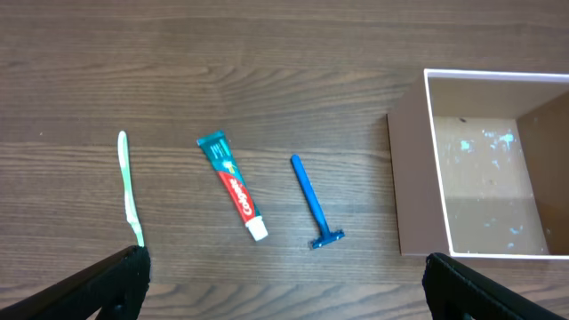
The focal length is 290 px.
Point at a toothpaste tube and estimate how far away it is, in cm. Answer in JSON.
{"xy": [214, 145], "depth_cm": 35.8}
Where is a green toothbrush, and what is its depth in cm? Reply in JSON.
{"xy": [123, 142], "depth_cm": 35.8}
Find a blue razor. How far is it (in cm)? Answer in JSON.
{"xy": [329, 236], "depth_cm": 33.4}
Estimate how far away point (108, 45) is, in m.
0.41
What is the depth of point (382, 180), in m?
0.36
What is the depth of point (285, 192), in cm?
35.5
